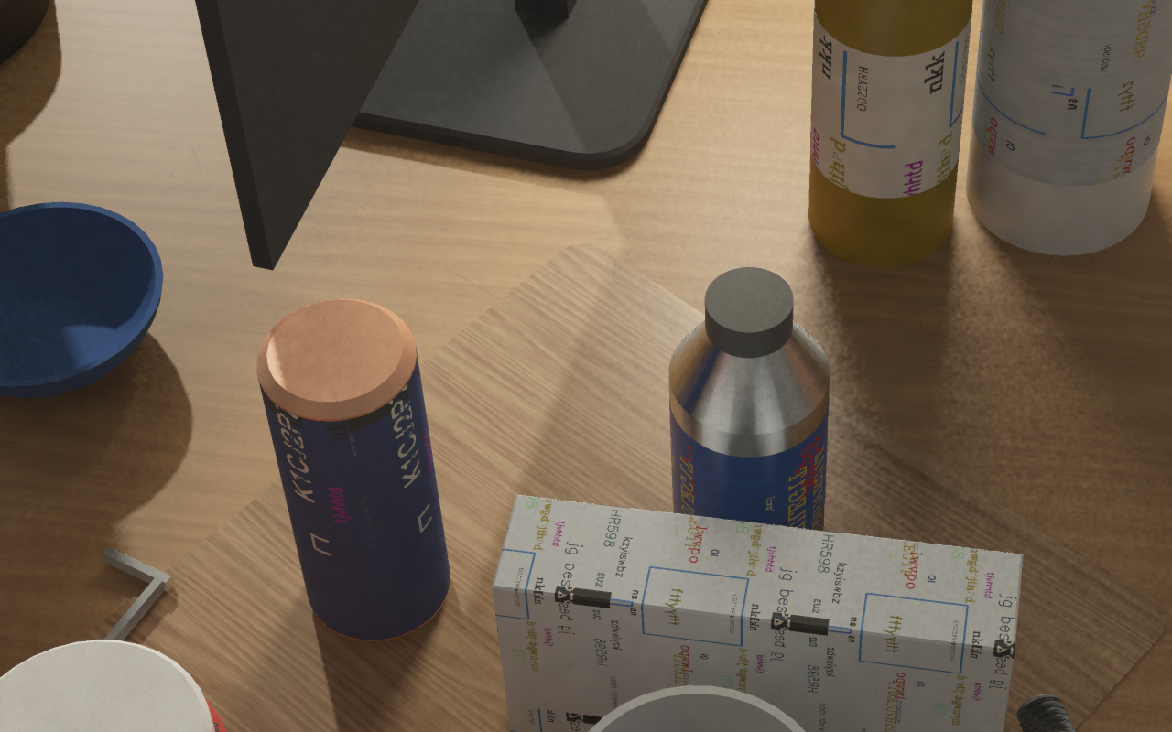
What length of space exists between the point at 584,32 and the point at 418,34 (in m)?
0.07

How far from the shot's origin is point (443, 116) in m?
1.07

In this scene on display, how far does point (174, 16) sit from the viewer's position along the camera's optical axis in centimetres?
114.0

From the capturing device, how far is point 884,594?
797mm

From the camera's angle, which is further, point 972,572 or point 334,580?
point 334,580

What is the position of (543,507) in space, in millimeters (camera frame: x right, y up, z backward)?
(-14, -47, -827)

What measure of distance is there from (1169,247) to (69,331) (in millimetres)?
450

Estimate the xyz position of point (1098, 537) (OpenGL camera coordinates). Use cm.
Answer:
(19.0, -6.4, -92.1)

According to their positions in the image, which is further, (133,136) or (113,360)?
(133,136)

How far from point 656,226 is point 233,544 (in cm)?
22.8

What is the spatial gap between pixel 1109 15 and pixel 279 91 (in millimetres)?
306

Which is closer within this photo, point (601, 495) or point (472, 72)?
point (601, 495)

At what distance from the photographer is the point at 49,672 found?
29.43 inches

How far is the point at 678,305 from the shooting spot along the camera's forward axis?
1.01m

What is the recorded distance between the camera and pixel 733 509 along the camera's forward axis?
0.88 meters

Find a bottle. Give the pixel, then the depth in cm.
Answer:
[750,408], 84.6 cm

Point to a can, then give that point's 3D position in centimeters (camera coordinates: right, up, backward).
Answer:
(356,467), at (-7.6, -3.4, -82.4)

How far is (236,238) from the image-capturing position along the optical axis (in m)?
1.04

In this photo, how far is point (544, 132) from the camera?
106.3cm
